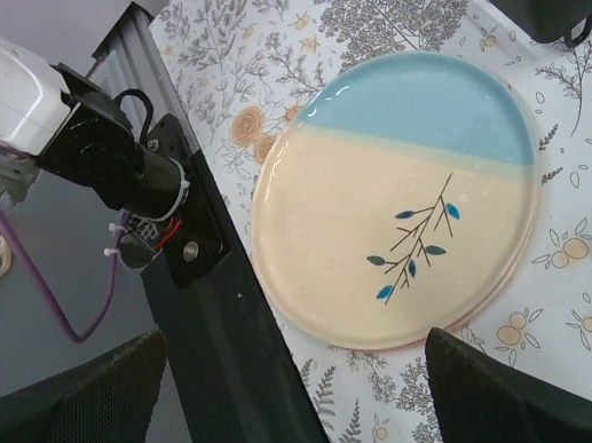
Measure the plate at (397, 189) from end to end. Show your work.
True size ≈ 20.2 cm
Edges: (326, 340), (466, 61)
Apparent size = √((466 - 326)² + (340 - 61)²) = 312 px
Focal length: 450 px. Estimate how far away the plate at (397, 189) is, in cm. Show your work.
Depth = focal length × true size / apparent size = 450 × 20.2 / 312 = 29.1 cm
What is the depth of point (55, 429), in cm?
8.2
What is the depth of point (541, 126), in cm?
27.3
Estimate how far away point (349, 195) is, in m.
0.32
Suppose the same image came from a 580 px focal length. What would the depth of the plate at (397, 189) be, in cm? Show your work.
Depth = focal length × true size / apparent size = 580 × 20.2 / 312 = 37.6 cm
